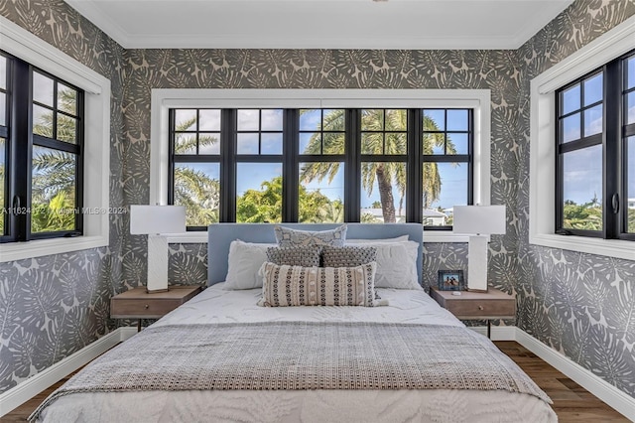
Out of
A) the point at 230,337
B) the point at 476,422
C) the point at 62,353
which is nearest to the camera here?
the point at 476,422

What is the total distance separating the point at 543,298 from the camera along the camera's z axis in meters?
3.14

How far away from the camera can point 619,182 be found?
2.55 meters

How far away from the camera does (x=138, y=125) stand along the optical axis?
3555mm

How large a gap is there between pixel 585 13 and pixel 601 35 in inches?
10.4

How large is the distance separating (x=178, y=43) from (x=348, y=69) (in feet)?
5.12

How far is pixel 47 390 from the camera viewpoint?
2.59 metres

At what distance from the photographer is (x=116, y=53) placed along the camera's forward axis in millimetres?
3438

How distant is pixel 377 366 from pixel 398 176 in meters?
2.41

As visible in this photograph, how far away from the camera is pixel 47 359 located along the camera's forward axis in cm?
263

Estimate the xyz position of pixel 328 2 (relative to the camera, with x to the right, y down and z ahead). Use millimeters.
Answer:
(85, -1557, 2885)

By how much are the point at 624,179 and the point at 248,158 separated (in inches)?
115

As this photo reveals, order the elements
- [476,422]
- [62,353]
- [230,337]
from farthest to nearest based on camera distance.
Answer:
[62,353]
[230,337]
[476,422]

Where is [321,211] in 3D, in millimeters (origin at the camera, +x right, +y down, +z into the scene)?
(43, -5, 3693)

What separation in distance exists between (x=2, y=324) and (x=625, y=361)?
3.69 m

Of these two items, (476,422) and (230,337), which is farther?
(230,337)

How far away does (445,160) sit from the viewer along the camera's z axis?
3672mm

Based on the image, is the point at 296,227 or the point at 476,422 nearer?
the point at 476,422

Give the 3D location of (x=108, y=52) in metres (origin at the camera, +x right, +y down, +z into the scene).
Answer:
(-1.80, -1.37, 3.33)

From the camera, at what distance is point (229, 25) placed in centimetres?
326

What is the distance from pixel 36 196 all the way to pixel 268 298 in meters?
1.80

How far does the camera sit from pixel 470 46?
3.49 m
